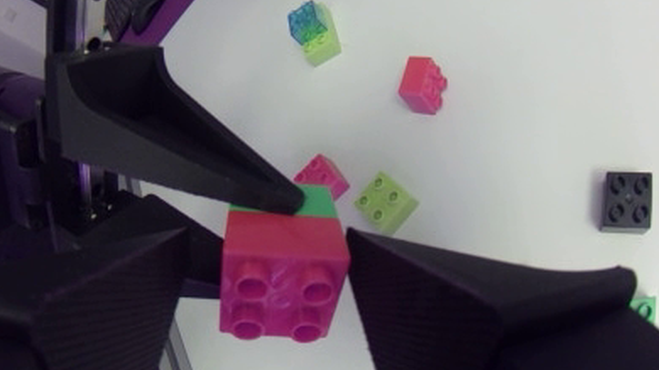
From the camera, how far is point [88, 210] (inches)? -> 5.4 in
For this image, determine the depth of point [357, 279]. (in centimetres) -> 10.8 cm
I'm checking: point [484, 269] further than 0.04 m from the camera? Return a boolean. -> true
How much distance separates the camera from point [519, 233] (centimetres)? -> 21.9 cm
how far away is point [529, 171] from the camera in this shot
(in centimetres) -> 22.6 cm
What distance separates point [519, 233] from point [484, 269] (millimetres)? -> 169 mm
